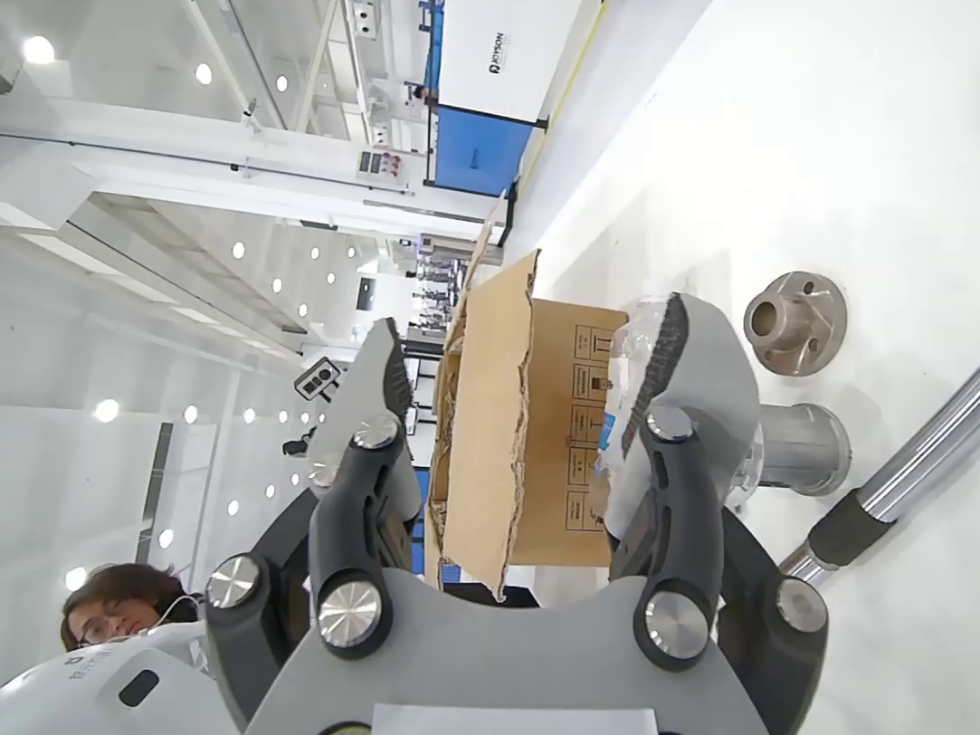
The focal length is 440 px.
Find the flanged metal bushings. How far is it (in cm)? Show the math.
Pixel: (791, 324)
Edge pixels: (768, 286), (829, 362)
Apparent size = √((829 − 768)² + (362 − 286)²) = 97 px
Real size ≈ 4.6 cm
Distance = focal length × real size / apparent size = 440 × 4.6 / 97 = 20.9 cm
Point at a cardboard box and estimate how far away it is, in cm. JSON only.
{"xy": [484, 420], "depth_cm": 33.1}
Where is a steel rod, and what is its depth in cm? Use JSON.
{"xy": [967, 391], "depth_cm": 13.8}
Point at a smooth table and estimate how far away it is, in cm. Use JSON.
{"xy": [919, 128], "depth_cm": 16.8}
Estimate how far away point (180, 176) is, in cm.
337.8
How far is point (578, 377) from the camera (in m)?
0.397
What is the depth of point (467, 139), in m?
3.947
